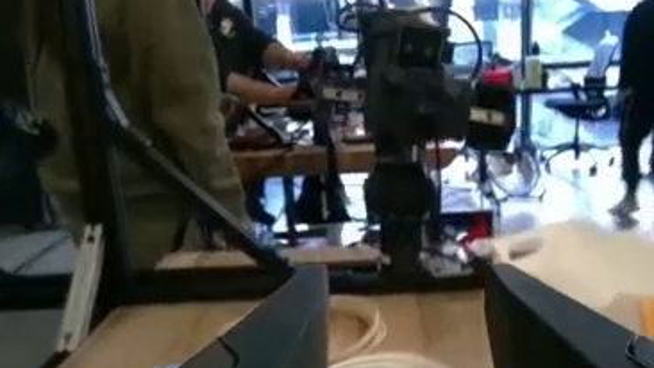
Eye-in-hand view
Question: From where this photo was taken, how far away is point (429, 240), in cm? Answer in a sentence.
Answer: Point (429, 240) appears at a camera distance of 73.4 cm.

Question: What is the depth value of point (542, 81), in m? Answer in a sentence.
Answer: From the lens, point (542, 81) is about 4.190 m away.

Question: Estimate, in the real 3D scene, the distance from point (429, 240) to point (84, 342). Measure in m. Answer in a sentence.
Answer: Taking depth into account, point (429, 240) and point (84, 342) are 0.419 m apart.

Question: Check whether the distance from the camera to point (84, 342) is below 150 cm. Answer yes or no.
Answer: Yes

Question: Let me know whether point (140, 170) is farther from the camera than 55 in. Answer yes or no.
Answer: No

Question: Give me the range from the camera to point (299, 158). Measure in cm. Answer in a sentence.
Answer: The estimated depth of point (299, 158) from the camera is 178.0 cm.

